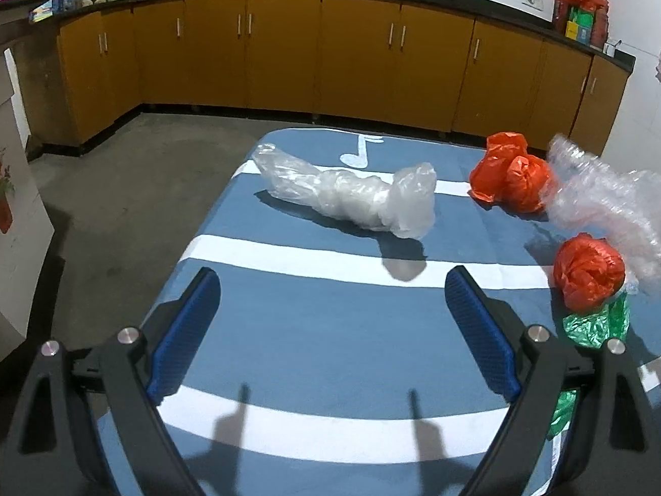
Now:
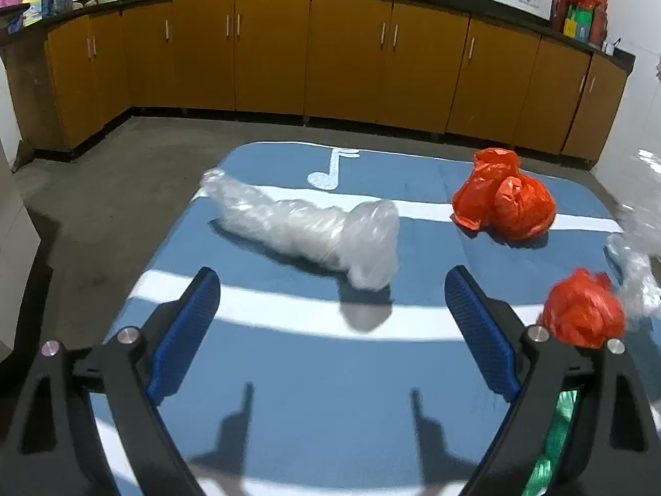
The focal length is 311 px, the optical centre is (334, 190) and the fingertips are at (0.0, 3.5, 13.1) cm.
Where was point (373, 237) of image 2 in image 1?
[418, 190]
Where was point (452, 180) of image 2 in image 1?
[467, 163]
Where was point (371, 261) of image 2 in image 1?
[415, 212]
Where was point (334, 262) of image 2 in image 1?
[376, 222]
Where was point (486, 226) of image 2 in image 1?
[499, 200]
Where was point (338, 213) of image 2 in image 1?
[378, 181]
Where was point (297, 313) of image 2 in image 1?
[345, 266]
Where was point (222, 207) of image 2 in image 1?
[272, 177]
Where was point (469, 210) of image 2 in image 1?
[484, 186]
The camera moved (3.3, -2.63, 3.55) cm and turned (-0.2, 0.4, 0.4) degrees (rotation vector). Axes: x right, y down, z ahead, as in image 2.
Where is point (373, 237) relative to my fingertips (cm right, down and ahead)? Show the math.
Match in image 1: (418, 190)
Lens distortion: small
Without the rotation = (418, 190) rotated by (0.2, -0.4, -0.4) degrees = (416, 188)
Parallax in y = 188 - 237 = -49 px
Pixels from centre = 188 - 190 = -2 px
Depth = (focal length * move down - pixels from centre * move ahead) / parallax = (311 * (-2.63) - (-2) * 3.55) / (-49) = (-817.93 - (-7.1)) / (-49) = -810.83 / (-49) = 16.5 cm
Right of the camera = (x - centre x) * depth / focal length = (373 - 334) * 16.5 / 311 = 2.1 cm
Down from the camera = (y - centre y) * depth / focal length = (237 - 190) * 16.5 / 311 = 2.5 cm
From the fingertips = (right, down, depth) - fingertips = (2.1, 2.5, 16.5) - (0.0, 3.5, 13.1) = (2.1, -1.0, 3.4) cm
Between the fingers? no
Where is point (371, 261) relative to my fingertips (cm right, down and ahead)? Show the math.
Match in image 1: (415, 212)
Lens distortion: small
Without the rotation = (415, 212) rotated by (0.2, -0.4, -0.4) degrees = (413, 210)
Parallax in y = 210 - 261 = -51 px
Pixels from centre = 210 - 190 = 20 px
Depth = (focal length * move down - pixels from centre * move ahead) / parallax = (311 * (-2.63) - 20 * 3.55) / (-51) = (-817.93 - 71) / (-51) = -888.93 / (-51) = 17.4 cm
Right of the camera = (x - centre x) * depth / focal length = (371 - 334) * 17.4 / 311 = 2.1 cm
Down from the camera = (y - centre y) * depth / focal length = (261 - 190) * 17.4 / 311 = 4.0 cm
From the fingertips = (right, down, depth) - fingertips = (2.1, 4.0, 17.4) - (0.0, 3.5, 13.1) = (2.1, 0.5, 4.3) cm
Between the fingers? no
